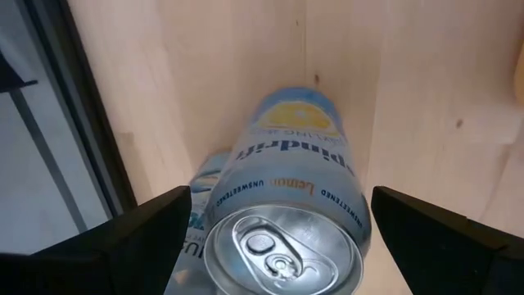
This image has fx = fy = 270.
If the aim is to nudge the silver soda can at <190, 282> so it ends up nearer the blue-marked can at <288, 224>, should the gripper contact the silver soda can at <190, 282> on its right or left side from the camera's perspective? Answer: left
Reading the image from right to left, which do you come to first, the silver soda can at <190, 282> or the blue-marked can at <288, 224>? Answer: the blue-marked can
